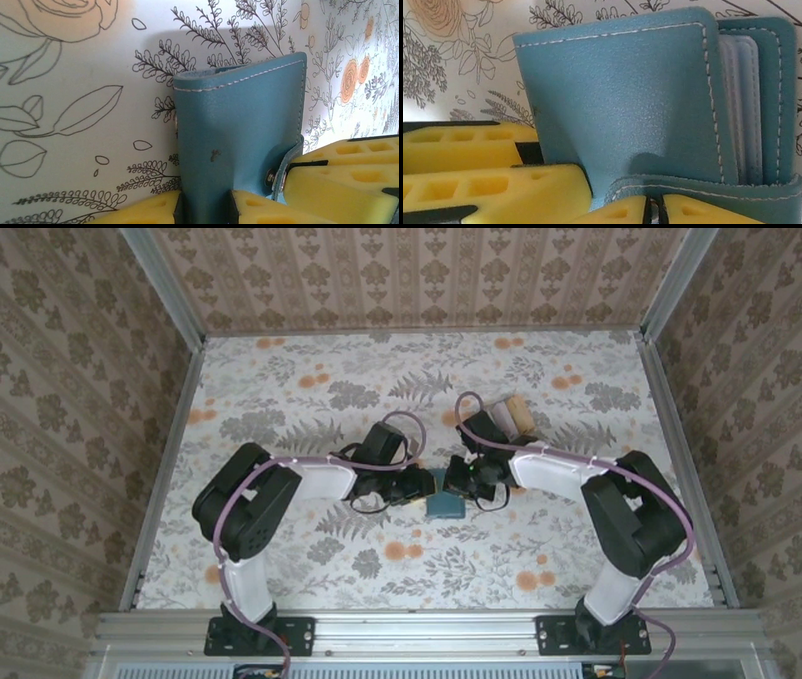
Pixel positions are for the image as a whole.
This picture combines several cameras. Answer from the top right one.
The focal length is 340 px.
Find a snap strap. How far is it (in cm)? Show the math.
Position in the image: (718, 189)
Edge pixels: (626, 176), (801, 205)
Size in pixels = √((801 - 626)² + (205 - 176)²) = 177 px
True size ≈ 4.8 cm
Depth = focal length · true size / size in pixels = 340 · 4.8 / 177 = 9.2 cm
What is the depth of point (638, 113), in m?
0.09
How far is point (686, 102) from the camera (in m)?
0.08
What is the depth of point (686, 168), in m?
0.09
